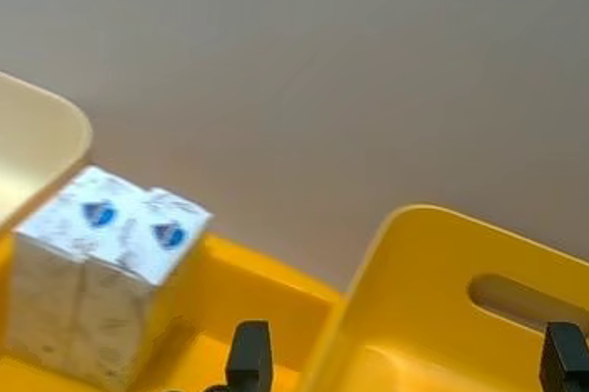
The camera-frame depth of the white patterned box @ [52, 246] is 29.8 centimeters.
